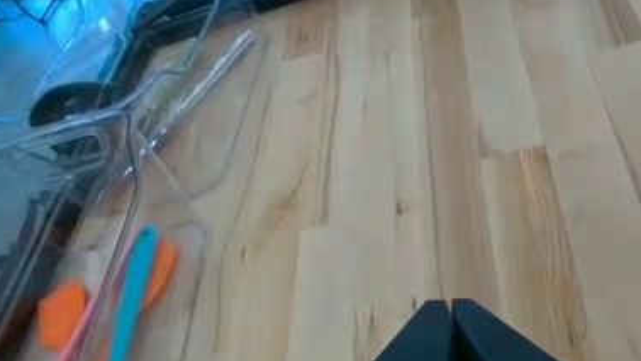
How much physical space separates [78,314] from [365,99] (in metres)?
0.272

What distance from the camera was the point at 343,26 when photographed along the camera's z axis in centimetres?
55.1

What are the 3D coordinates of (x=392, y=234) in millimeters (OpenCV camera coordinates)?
(48, 36, 355)

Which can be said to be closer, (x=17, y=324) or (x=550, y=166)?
(x=550, y=166)

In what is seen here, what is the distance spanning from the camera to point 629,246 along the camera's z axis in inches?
10.93

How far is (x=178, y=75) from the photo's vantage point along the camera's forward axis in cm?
60.1

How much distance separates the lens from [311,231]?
38.8 cm

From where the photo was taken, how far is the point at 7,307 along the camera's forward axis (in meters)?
0.455

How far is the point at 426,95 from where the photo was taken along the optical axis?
16.99 inches

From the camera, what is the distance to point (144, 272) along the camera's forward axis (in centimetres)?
41.3

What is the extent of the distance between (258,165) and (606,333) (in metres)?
0.297

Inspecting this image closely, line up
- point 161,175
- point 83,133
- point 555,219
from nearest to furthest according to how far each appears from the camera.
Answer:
point 555,219 < point 83,133 < point 161,175

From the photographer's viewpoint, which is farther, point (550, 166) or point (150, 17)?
point (150, 17)

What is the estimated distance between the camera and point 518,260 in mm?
303

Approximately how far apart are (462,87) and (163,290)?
26.9 cm

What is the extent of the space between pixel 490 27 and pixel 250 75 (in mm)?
236

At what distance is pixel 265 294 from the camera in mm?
369

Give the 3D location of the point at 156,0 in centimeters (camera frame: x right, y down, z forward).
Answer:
(-19.1, -21.3, 71.2)

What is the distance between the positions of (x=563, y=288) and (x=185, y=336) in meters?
0.244

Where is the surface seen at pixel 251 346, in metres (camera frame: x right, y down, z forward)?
(-0.042, 0.104, 0.345)

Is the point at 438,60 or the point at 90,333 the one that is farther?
the point at 438,60

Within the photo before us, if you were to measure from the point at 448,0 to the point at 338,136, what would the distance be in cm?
17.7

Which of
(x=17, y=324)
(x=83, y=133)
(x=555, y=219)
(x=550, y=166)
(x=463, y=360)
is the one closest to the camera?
(x=463, y=360)
